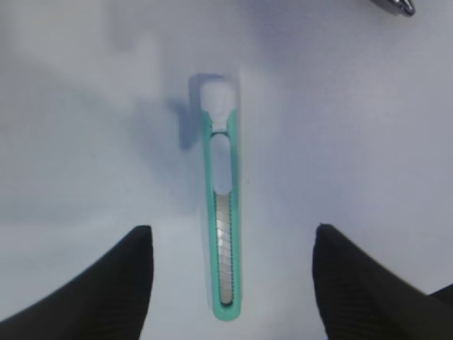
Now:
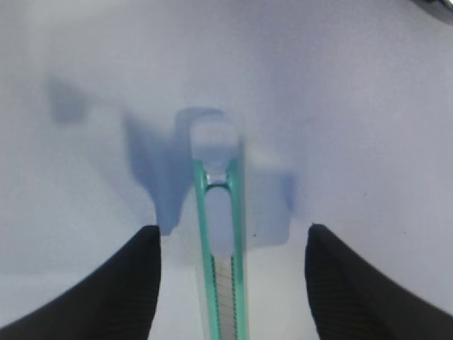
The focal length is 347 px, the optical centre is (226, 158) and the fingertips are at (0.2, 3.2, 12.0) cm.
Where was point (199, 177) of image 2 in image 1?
[206, 125]
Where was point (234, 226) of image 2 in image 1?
[232, 167]
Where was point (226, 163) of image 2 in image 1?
[227, 114]
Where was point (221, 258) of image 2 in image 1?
[221, 193]
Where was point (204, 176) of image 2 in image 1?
[210, 124]
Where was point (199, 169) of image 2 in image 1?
[206, 119]
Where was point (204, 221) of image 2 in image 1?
[209, 162]
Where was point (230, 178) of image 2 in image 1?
[229, 127]
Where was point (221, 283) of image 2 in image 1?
[221, 211]
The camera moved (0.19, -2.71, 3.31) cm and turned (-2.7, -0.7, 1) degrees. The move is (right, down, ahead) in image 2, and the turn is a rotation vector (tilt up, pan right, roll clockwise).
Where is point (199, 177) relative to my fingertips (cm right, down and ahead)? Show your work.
Same point in image 1: (206, 125)
Lens distortion: small
Corrected for the turn = (206, 125) rotated by (2.7, 0.7, -1) degrees = (209, 109)
Shift in y = 109 − 177 = -68 px
Pixels from centre = 109 − 158 = -49 px
Depth = (focal length × move down − pixels from centre × move ahead) ÷ shift = (347 × (-2.71) − (-49) × 3.31) ÷ (-68) = (-940.37 − (-162.19)) ÷ (-68) = -778.18 ÷ (-68) = 11.4 cm
Right of the camera = (x − centre x) × depth ÷ focal length = (199 − 226) × 11.4 ÷ 347 = -0.9 cm
Down from the camera = (y − centre y) × depth ÷ focal length = (177 − 158) × 11.4 ÷ 347 = 0.6 cm
Offset = (right, down, depth) − fingertips = (-0.9, 0.6, 11.4) − (0.2, 3.2, 12.0) = (-1.1, -2.6, -0.6) cm
Is that point where the fingertips would close? no
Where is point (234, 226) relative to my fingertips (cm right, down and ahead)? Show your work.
Same point in image 1: (232, 167)
Lens distortion: small
Corrected for the turn = (232, 167) rotated by (2.7, 0.7, -1) degrees = (236, 151)
Shift in y = 151 − 226 = -75 px
Pixels from centre = 151 − 158 = -7 px
Depth = (focal length × move down − pixels from centre × move ahead) ÷ shift = (347 × (-2.71) − (-7) × 3.31) ÷ (-75) = (-940.37 − (-23.17)) ÷ (-75) = -917.2 ÷ (-75) = 12.2 cm
Right of the camera = (x − centre x) × depth ÷ focal length = (234 − 226) × 12.2 ÷ 347 = 0.3 cm
Down from the camera = (y − centre y) × depth ÷ focal length = (226 − 158) × 12.2 ÷ 347 = 2.4 cm
Offset = (right, down, depth) − fingertips = (0.3, 2.4, 12.2) − (0.2, 3.2, 12.0) = (0.1, -0.8, 0.2) cm
Is that point where the fingertips would close? yes
